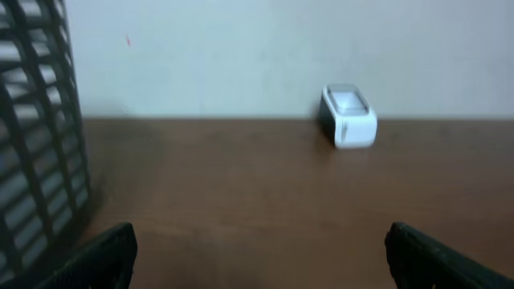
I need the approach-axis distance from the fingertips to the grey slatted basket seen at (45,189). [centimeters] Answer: 11.8cm.
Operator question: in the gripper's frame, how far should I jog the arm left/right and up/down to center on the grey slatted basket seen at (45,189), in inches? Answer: 7.5in left and 2.5in down.
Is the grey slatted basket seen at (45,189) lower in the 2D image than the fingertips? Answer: No.
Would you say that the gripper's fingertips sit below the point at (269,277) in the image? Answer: No.
